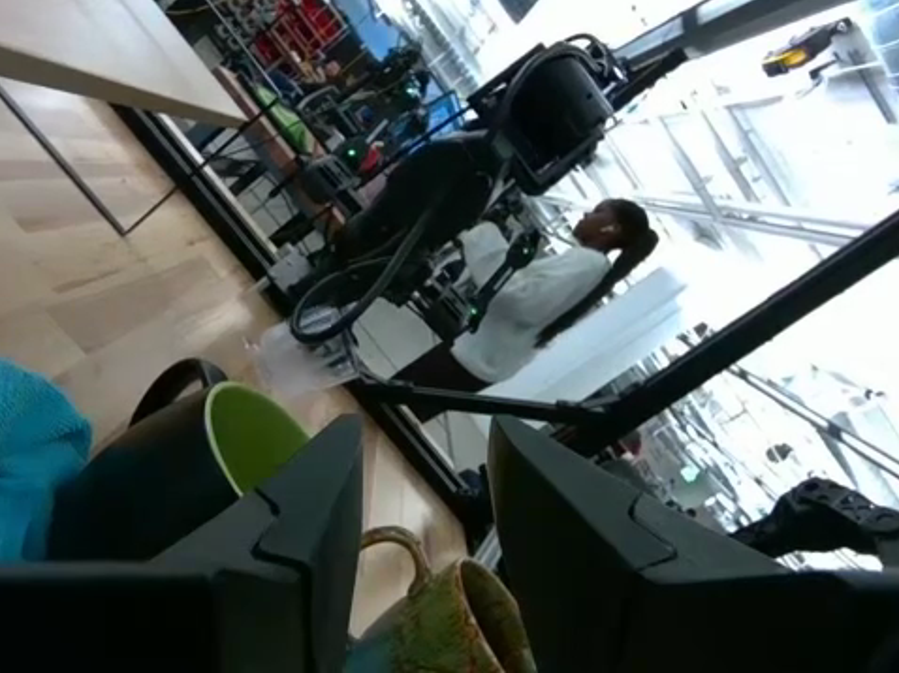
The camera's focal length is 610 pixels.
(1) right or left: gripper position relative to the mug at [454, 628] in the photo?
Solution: left
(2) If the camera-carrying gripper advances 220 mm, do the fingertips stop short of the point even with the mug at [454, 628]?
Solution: No.
